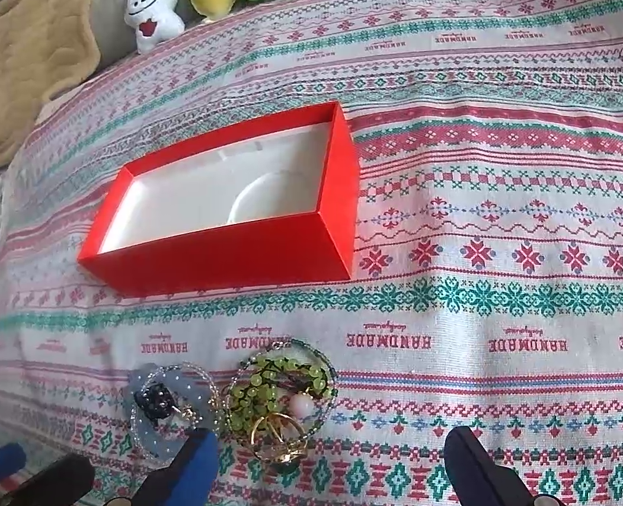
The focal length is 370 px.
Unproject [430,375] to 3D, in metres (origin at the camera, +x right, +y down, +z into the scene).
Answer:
(0.054, 0.054, 0.153)

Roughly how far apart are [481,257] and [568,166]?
0.330 ft

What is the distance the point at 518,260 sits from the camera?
168 mm

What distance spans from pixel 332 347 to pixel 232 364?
5.9cm

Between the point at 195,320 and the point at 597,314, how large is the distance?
224mm

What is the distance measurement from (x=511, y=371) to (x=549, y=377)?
19 millimetres

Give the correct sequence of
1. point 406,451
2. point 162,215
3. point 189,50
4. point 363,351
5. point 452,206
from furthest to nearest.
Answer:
point 189,50, point 162,215, point 452,206, point 363,351, point 406,451

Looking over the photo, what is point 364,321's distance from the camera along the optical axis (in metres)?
0.174

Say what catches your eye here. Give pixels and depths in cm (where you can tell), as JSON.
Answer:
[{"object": "bedspread", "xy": [568, 251], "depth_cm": 16.0}, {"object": "red box", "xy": [225, 263], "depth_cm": 19.8}, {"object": "beige blanket", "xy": [12, 74]}, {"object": "pink bead", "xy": [304, 406], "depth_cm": 16.2}]

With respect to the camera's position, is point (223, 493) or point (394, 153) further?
point (394, 153)

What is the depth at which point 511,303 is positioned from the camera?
16.0 centimetres

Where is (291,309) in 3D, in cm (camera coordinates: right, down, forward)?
(-1.1, 3.0, 19.0)

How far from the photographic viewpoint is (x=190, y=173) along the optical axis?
24.5 centimetres

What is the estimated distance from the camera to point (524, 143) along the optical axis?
8.22 inches

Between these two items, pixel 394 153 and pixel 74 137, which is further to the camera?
pixel 74 137

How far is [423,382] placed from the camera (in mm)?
153

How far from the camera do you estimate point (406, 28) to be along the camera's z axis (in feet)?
1.045

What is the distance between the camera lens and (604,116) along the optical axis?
0.670ft
